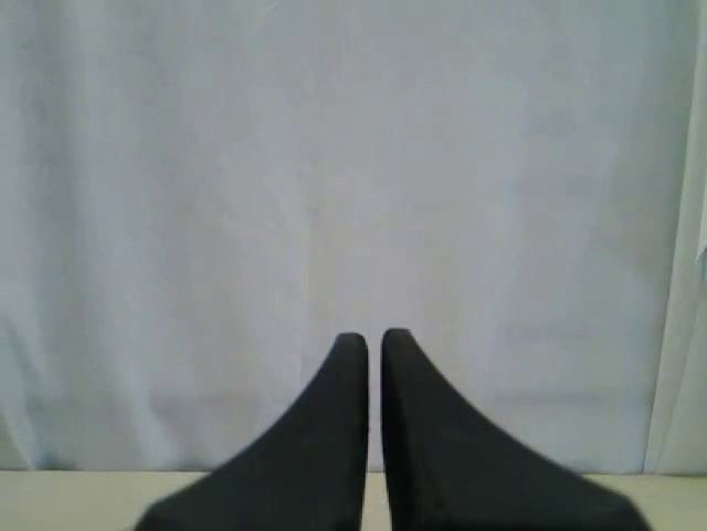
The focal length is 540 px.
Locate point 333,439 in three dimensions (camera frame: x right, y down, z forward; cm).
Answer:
(-0.3, 2.6, 7.3)

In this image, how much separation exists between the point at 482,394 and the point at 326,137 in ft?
1.32

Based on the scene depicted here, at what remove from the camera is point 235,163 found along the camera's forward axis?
708 millimetres

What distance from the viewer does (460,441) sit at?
0.234ft

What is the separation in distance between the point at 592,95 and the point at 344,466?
2.268 ft

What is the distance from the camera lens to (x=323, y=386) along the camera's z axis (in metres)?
0.09

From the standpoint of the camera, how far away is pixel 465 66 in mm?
665

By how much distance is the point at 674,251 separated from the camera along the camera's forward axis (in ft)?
2.24

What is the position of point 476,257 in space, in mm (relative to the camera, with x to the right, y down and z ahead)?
(161, 17, 707)

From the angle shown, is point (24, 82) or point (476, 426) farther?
point (24, 82)

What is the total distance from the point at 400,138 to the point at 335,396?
0.62m

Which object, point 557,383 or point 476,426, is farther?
point 557,383

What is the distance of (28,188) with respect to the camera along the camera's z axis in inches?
29.02

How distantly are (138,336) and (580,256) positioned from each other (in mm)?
605

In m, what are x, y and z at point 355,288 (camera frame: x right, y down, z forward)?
(0.003, 0.059, 0.728)

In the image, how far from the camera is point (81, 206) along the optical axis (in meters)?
0.74

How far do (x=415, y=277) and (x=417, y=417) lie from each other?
0.64m

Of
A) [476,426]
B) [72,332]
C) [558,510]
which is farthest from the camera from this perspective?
[72,332]

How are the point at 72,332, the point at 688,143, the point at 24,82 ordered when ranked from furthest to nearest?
the point at 72,332
the point at 24,82
the point at 688,143

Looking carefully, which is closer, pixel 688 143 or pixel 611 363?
pixel 688 143

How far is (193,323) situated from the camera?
75.7 centimetres

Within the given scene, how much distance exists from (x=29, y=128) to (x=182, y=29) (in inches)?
9.66

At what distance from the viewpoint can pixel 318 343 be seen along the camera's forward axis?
0.75 meters
